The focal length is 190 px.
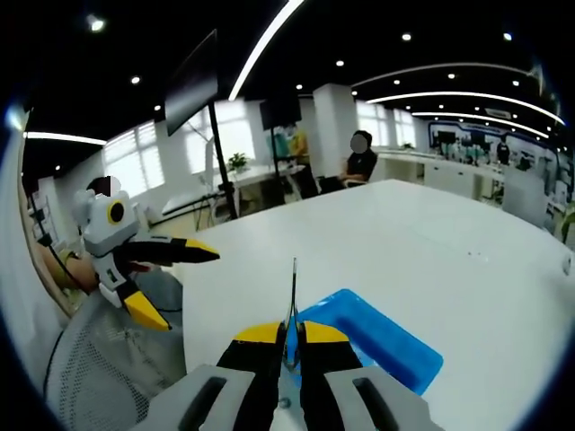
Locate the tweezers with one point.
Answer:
(294, 297)

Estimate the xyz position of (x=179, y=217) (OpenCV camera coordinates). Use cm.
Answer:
(-243.5, -27.9, 367.6)

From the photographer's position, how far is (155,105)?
95.92 inches

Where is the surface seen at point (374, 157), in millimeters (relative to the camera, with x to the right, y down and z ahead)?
(942, -815, 1864)

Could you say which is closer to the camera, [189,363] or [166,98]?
[189,363]

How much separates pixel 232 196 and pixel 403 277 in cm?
85.5

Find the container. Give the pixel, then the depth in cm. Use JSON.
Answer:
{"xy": [382, 341], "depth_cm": 18.2}

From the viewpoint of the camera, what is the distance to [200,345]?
0.749 ft

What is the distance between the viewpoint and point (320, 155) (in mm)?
4385

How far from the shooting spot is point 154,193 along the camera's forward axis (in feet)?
10.771

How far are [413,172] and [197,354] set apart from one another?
13.596 feet

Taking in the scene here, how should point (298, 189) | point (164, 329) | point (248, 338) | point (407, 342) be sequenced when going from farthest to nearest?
1. point (298, 189)
2. point (407, 342)
3. point (164, 329)
4. point (248, 338)

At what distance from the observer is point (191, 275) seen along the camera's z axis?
1.342ft

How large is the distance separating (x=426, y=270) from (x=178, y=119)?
110.8 cm

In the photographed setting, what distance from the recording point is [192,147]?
337.7cm

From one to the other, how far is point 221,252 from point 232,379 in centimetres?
47.8

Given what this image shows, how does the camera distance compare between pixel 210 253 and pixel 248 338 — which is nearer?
pixel 248 338

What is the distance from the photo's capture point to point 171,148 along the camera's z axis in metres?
3.177

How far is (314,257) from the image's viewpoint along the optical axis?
41.7 cm
